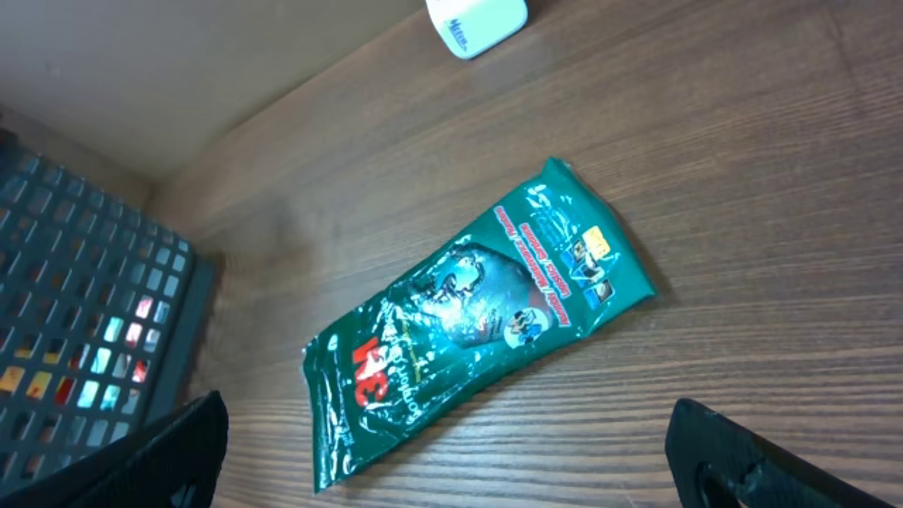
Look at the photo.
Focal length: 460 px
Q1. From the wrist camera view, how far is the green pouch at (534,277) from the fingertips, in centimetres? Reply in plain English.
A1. I'd put it at 23.5 centimetres.

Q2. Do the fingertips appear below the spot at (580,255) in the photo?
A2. Yes.

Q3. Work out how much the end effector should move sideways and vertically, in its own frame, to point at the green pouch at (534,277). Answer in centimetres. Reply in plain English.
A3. Move 6.0 centimetres to the right and 7.8 centimetres down.

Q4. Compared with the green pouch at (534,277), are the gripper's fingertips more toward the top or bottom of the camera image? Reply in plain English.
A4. The gripper's fingertips are closer to the bottom edge than the green pouch at (534,277).

